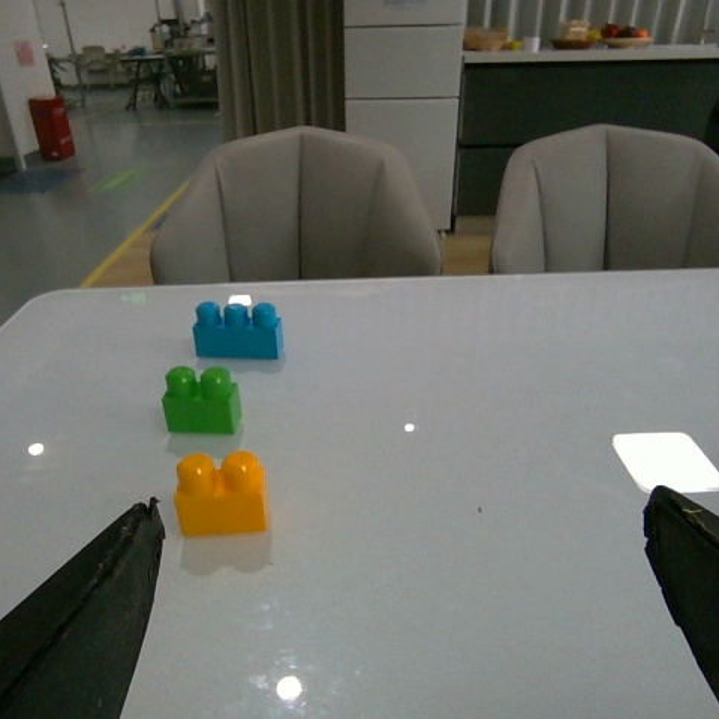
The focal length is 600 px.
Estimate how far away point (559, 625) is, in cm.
37.3
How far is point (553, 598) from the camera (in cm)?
39.0
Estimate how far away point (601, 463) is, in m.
0.499
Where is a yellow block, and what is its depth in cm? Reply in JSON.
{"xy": [220, 499], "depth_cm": 42.3}
